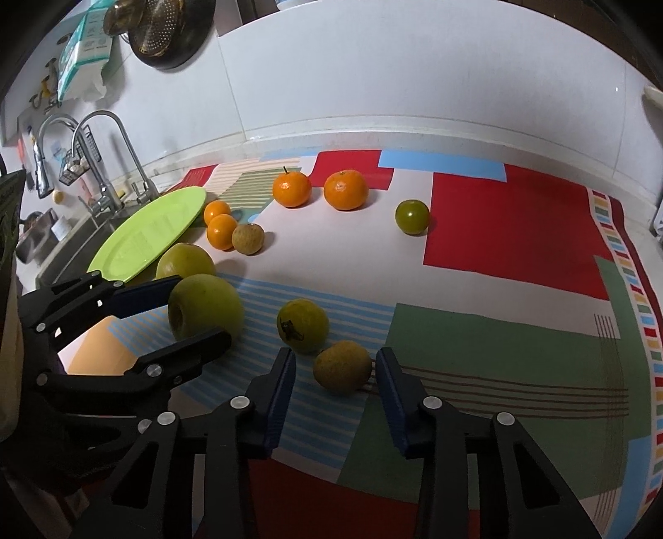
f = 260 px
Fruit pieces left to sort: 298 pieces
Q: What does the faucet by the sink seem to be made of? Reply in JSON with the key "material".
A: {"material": "metal"}
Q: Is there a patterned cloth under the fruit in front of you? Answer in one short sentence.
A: Yes, the fruit is sitting on a patterned cloth.
Q: Of pixel x=344, y=227 and the spot at x=289, y=329, which has the smaller depth? Tell me briefly.
A: The spot at x=289, y=329 is closest.
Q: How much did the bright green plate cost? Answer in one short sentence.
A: I can't tell the plate's price from a photo.
Q: How far is the small dark green round fruit at x=412, y=217 located from the small tan rough-skinned fruit at x=341, y=366? Tell me briefly.
A: Close to 5.1 inches.
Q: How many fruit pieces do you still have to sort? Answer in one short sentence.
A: I still have 298 pieces to sort.
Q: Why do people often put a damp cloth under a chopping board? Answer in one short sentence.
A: It keeps the board from sliding around while they cut.
Q: Say how much deeper the small dark green round fruit at x=412, y=217 sits than pixel x=480, y=280. Tell me briefly.
A: It's 1.1 inches deeper.
